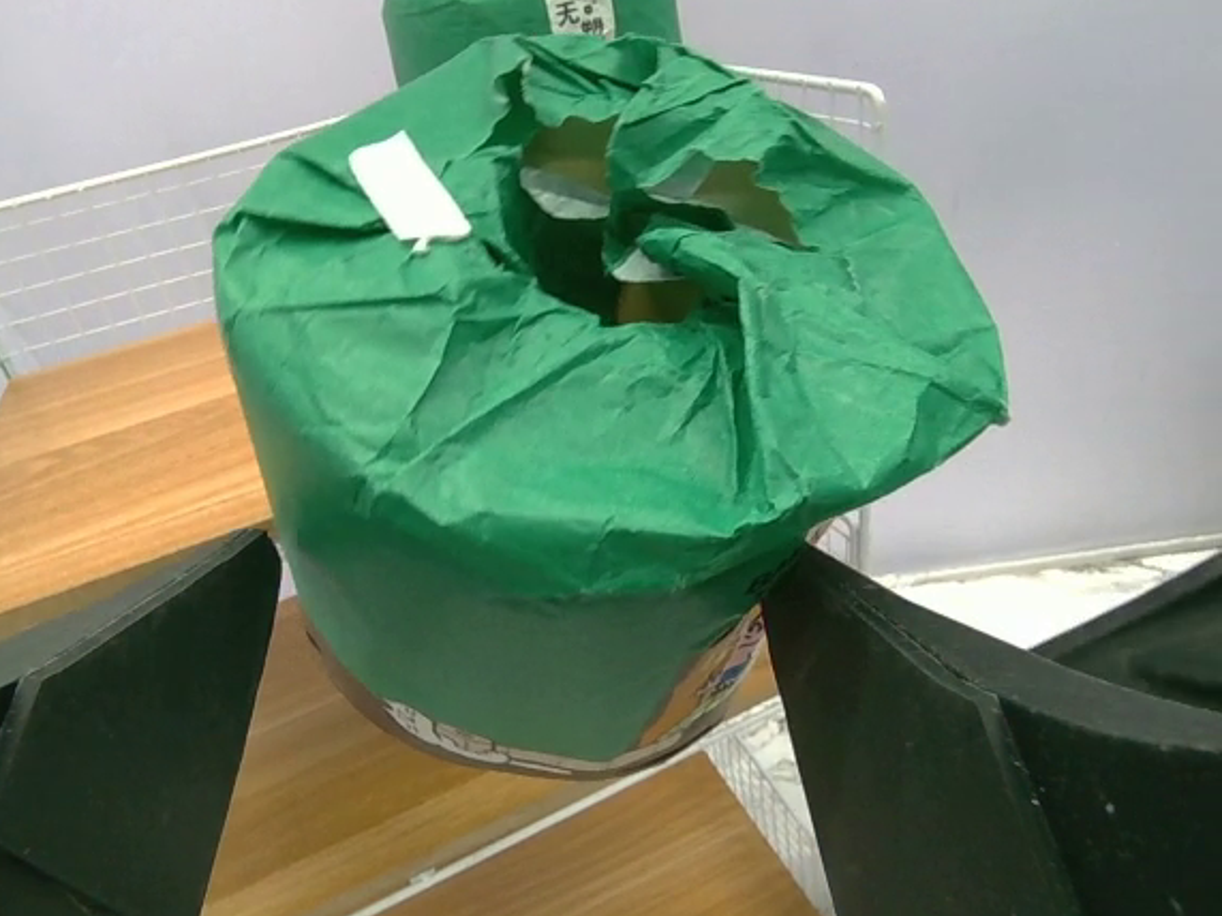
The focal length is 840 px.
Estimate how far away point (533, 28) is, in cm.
25.5
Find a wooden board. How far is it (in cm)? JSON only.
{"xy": [662, 869], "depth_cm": 54.1}
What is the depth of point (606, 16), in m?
0.256
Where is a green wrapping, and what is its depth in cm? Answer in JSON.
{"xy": [540, 501], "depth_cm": 9.3}
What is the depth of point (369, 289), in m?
0.107
